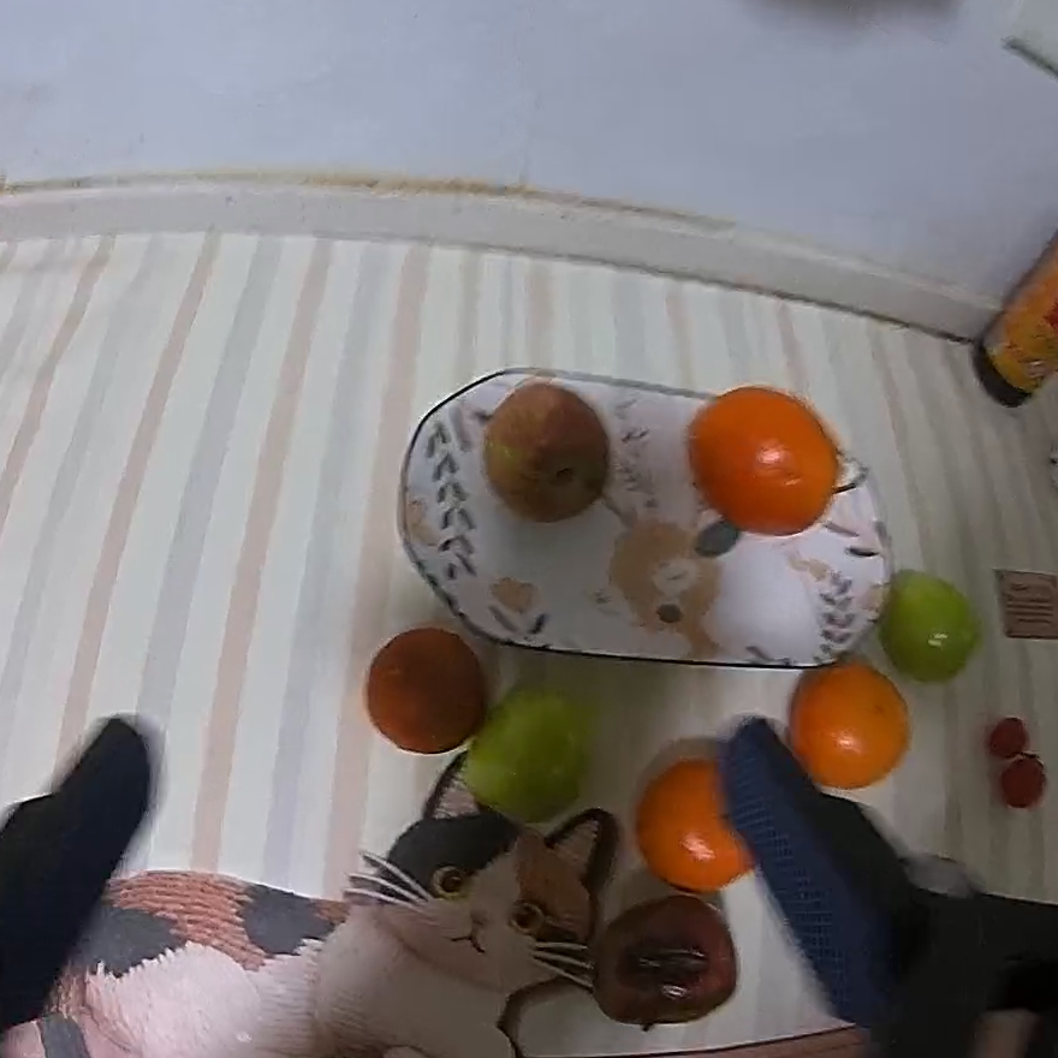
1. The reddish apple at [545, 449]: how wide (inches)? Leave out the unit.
2.4
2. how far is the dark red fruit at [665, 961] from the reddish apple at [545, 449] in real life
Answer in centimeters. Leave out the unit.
22.5
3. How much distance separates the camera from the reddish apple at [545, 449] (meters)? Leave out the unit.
0.326
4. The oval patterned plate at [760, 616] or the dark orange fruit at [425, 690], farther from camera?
oval patterned plate
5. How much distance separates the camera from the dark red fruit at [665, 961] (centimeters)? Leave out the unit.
23.8
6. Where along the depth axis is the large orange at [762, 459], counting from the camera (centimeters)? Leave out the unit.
32.5
